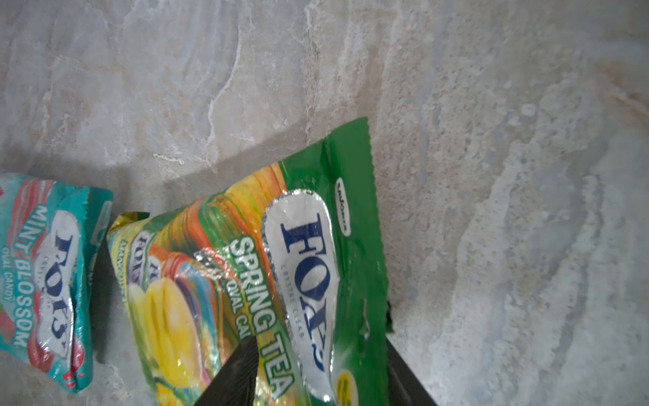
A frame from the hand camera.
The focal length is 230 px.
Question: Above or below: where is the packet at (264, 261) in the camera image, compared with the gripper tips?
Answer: Above

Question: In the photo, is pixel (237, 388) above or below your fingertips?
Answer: Below

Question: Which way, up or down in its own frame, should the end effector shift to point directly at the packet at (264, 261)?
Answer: up

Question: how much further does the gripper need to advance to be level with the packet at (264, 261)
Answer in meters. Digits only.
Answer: 0.020

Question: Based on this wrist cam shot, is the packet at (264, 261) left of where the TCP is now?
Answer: Yes

